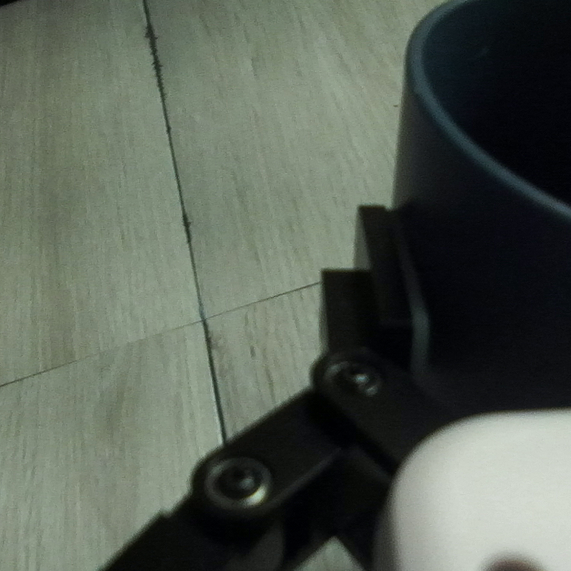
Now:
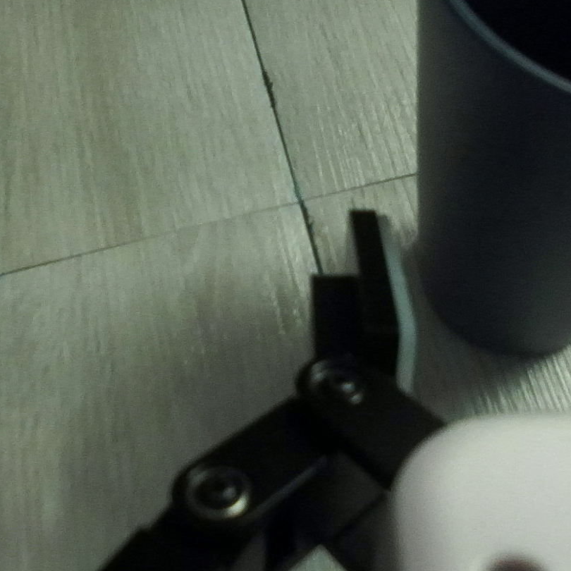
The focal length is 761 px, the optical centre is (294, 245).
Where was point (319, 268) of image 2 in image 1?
[213, 375]
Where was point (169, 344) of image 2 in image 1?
[81, 449]
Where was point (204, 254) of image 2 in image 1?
[118, 370]
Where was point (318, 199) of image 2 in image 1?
[218, 316]
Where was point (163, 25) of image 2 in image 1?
[108, 184]
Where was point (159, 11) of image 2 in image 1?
[106, 173]
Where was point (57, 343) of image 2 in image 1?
out of view
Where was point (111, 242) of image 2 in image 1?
[46, 366]
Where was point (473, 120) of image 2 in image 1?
moved
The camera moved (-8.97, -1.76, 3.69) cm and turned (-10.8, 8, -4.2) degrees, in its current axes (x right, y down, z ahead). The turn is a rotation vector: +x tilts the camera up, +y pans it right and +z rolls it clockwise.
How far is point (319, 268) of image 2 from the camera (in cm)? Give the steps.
Match in image 1: (213, 375)
Lens distortion: small
With the camera's turn undone = (213, 375) rotated by (10.8, -8, 4.2) degrees = (101, 221)
Shift in x = 101 - 319 = -218 px
Pixels from centre = 101 - 294 = -193 px
Depth = (focal length * move right - pixels from centre * move ahead) / shift = (761 * (-8.97) - (-193) * 3.69) / (-218) = (-6826.17 - (-712.17)) / (-218) = -6114 / (-218) = 28.0 cm
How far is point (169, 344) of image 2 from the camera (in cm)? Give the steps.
Match in image 1: (81, 449)
Lens distortion: small
With the camera's turn undone = (81, 449) rotated by (10.8, -8, 4.2) degrees = (-40, 287)
Shift in x = -40 - 169 = -209 px
Pixels from centre = -40 - 294 = -334 px
Depth = (focal length * move right - pixels from centre * move ahead) / shift = (761 * (-8.97) - (-334) * 3.69) / (-209) = (-6826.17 - (-1232.46)) / (-209) = -5593.71 / (-209) = 26.8 cm
